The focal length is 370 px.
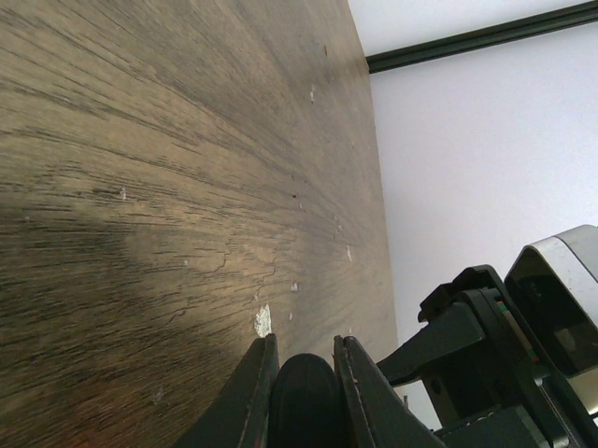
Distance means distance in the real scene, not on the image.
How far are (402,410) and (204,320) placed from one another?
2.82 inches

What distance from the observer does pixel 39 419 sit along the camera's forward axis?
64mm

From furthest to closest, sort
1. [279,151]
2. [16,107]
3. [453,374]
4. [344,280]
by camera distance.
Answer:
[344,280] → [279,151] → [453,374] → [16,107]

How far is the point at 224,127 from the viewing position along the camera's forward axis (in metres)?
0.142

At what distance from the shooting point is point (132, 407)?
0.083 meters

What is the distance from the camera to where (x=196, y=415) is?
0.344ft

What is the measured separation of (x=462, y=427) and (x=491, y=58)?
82.2cm

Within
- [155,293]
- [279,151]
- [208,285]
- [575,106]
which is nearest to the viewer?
[155,293]

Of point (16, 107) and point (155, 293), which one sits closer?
point (16, 107)

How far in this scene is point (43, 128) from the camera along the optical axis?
0.070 metres

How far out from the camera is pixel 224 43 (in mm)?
150

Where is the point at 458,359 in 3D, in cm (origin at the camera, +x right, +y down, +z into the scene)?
(7.1, 6.0, 16.6)

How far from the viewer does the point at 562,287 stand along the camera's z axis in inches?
5.00

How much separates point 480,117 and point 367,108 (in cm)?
26.4

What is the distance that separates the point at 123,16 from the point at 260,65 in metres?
0.096

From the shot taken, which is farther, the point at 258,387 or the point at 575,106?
the point at 575,106

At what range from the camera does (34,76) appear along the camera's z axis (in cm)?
7.0

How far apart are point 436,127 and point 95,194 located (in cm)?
79.9

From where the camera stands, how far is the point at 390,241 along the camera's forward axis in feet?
2.574

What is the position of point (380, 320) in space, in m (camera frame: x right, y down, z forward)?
(0.108, 0.129, 0.507)

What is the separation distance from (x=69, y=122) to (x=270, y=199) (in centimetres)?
10.7

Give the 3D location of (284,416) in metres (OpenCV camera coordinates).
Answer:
(-0.003, 0.036, 0.070)
